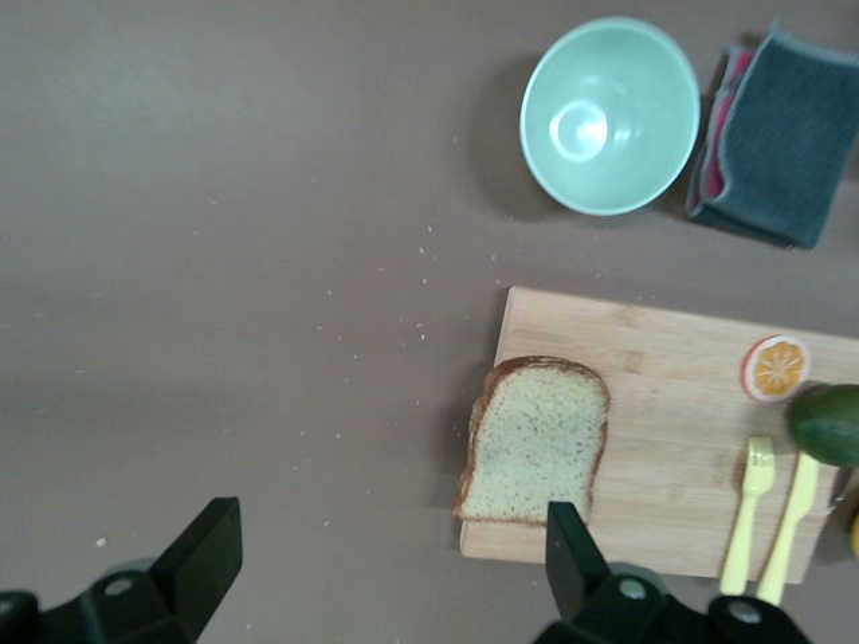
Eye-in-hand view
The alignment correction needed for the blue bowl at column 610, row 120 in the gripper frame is 142 millimeters to the right and 182 millimeters up.
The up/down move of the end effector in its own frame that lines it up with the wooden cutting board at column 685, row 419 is 53 millimeters down.
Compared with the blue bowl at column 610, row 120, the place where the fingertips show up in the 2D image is lower.
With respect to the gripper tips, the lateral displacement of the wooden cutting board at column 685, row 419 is 228 millimeters to the right.
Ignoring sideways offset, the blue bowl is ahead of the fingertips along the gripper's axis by 233 millimeters.
